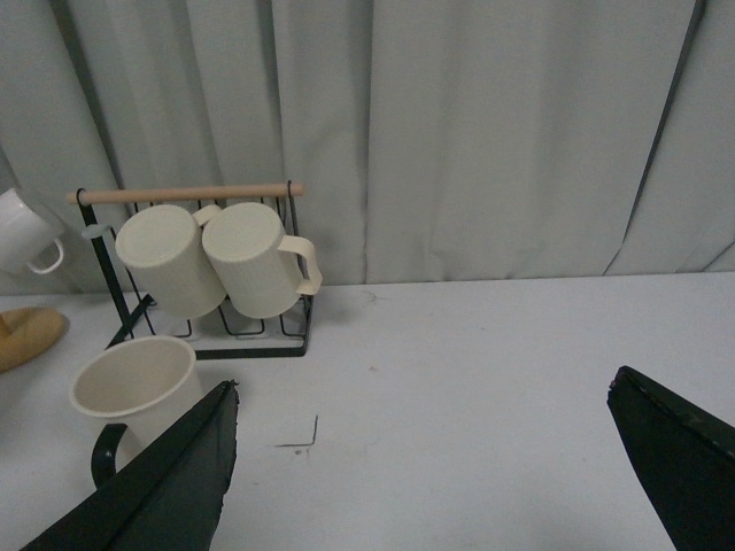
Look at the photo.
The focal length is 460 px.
Is the small white mug located at (x=141, y=383) to the gripper's left or to its right?
left
How far ahead, along the approach direction, is the small white mug located at (x=141, y=383) from the gripper fingers? [centimeters]
22.8 centimeters
Am I supposed to move up or down in my camera frame to point at the small white mug located at (x=141, y=383)?
down
